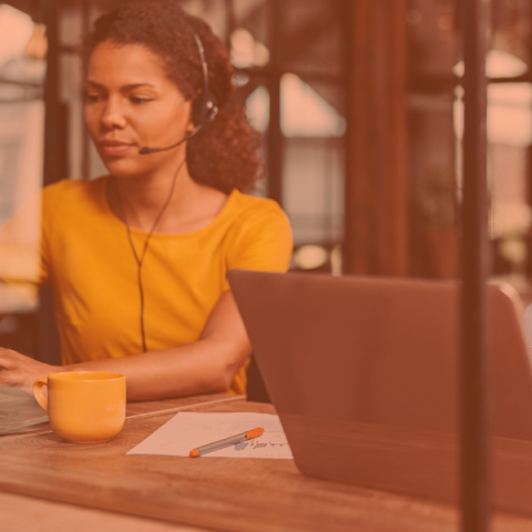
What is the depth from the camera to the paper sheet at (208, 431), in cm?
123.3
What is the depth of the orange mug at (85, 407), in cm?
120.1
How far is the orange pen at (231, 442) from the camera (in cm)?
116.0
